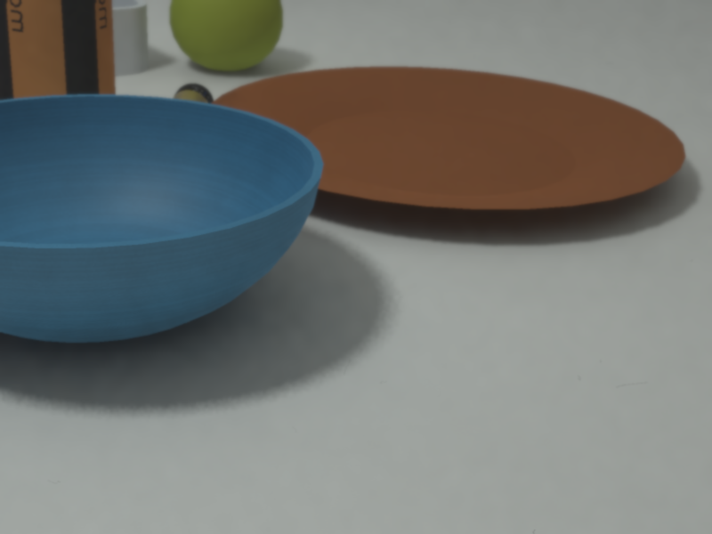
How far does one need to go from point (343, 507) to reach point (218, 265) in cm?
8.2

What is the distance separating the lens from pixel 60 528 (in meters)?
0.269

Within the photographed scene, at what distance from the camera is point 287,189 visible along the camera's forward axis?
0.397m

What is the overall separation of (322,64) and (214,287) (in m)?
0.409

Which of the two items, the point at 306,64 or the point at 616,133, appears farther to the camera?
the point at 306,64

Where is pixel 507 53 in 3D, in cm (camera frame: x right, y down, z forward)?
(10.5, -14.8, 76.7)

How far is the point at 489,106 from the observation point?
611 mm

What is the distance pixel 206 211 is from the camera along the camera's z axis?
16.65 inches

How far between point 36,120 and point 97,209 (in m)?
0.041

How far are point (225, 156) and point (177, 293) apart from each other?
0.118m

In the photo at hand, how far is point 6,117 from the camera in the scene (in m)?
0.421

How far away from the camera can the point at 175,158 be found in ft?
1.426

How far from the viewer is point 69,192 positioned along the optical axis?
42.9 centimetres

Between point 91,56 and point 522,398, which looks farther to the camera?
point 91,56

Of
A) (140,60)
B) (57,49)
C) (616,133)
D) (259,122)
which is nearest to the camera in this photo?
(259,122)

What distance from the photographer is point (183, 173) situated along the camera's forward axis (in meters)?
0.432

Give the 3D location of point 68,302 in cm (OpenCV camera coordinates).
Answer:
(-8.0, 1.0, 30.9)
